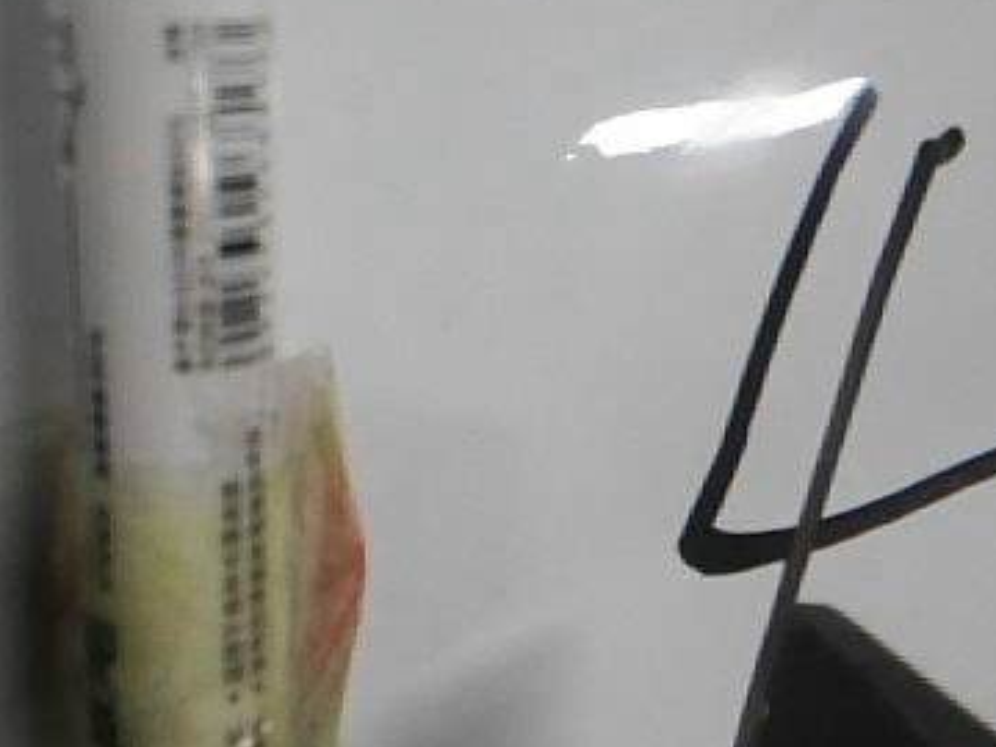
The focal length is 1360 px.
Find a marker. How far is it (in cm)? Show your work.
Position in the image: (167, 250)
Opposite edges: (81, 399), (283, 390)
Apparent span = sqrt((283 - 81)**2 + (399 - 390)**2) = 202 px
Physical span ~ 1.5 cm
Depth = focal length * physical span / apparent span = 1360 * 1.5 / 202 = 10.1 cm
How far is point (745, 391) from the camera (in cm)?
14.2
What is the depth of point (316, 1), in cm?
11.1
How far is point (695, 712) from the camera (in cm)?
14.9
